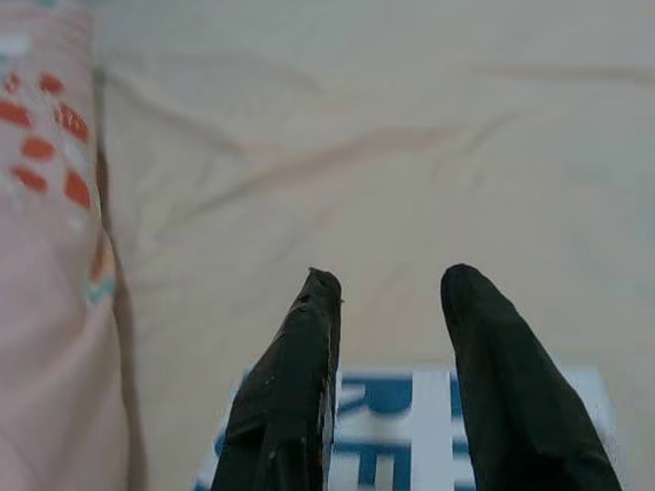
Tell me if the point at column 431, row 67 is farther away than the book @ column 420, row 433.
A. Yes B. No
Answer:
A
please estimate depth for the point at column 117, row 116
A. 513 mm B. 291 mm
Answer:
A
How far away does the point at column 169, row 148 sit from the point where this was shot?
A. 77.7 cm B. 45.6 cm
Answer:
B
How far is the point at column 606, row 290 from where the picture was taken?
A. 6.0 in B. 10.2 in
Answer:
B
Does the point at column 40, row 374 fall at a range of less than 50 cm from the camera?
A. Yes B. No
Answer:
A
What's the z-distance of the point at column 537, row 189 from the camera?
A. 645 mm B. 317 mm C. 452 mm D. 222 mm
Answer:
B
